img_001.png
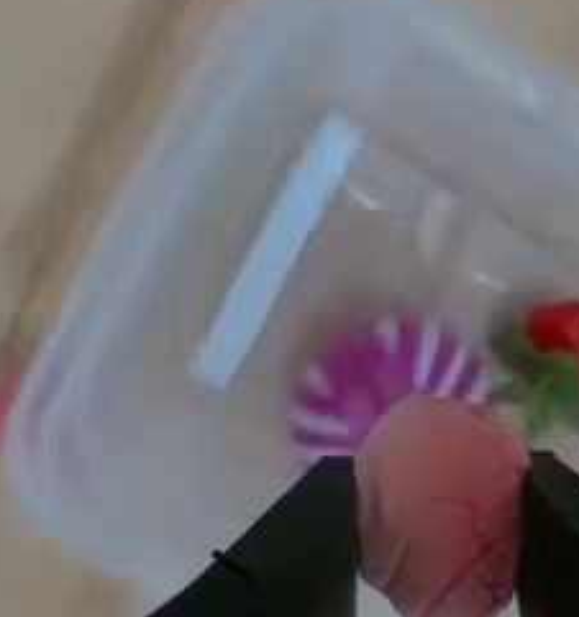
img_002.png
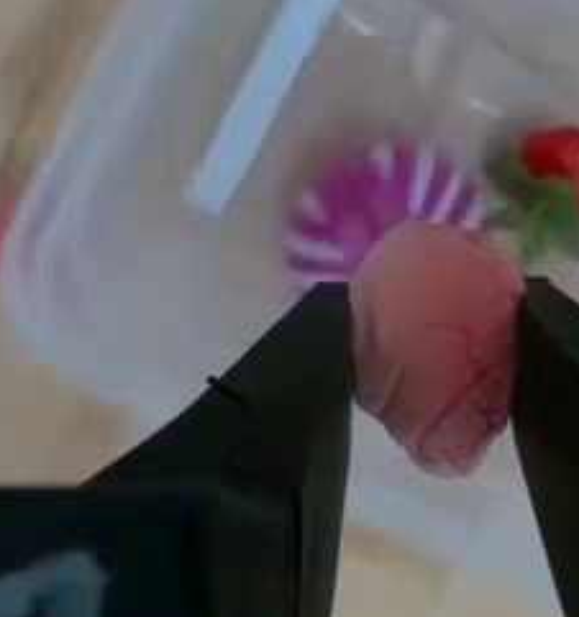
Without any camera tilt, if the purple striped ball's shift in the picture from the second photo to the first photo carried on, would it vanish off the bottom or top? Bottom
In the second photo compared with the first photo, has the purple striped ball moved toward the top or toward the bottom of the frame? Toward the top
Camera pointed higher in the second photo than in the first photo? No
